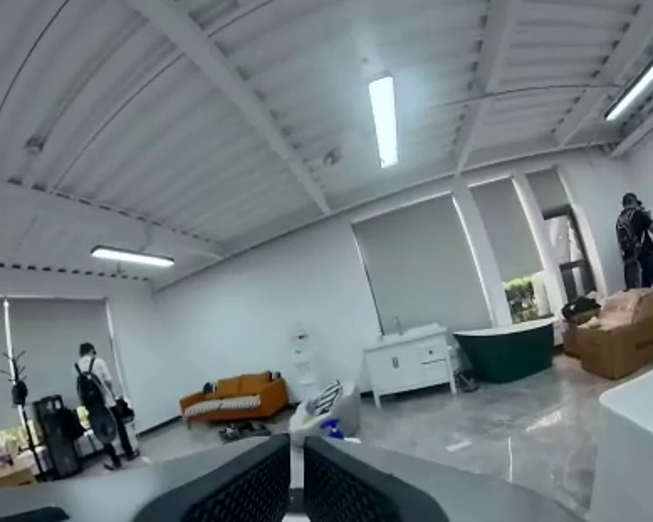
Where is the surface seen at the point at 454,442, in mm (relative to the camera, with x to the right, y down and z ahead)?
(1067, 1378, 1597)

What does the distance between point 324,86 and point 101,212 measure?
7.947 ft

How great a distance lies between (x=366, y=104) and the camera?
7.143 ft

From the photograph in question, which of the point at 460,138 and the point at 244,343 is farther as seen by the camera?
the point at 244,343

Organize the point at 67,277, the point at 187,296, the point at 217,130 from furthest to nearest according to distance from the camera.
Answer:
the point at 187,296
the point at 67,277
the point at 217,130

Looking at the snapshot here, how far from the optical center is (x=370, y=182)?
3.54 m

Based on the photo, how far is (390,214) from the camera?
12.455ft

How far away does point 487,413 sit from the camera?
6.130 ft

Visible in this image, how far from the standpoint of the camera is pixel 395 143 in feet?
7.42

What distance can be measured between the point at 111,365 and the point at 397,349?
4.54 meters

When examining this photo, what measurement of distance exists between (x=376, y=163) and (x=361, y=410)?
3079mm

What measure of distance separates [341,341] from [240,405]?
1.73 metres

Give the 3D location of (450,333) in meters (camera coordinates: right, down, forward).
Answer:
(1.733, 0.935, 3.250)

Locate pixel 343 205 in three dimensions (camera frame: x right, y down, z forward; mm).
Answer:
(240, -785, 3630)

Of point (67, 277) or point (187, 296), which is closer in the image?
point (67, 277)

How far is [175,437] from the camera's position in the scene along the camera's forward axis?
2.82 meters

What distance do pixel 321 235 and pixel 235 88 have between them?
2.61 meters

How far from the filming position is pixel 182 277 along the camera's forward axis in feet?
14.04

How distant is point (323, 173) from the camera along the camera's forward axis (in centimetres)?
305.7

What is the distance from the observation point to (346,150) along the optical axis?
2.74 metres

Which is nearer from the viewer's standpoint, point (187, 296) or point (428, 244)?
point (428, 244)

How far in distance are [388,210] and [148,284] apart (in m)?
4.62

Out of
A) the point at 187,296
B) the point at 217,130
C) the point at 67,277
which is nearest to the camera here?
the point at 217,130
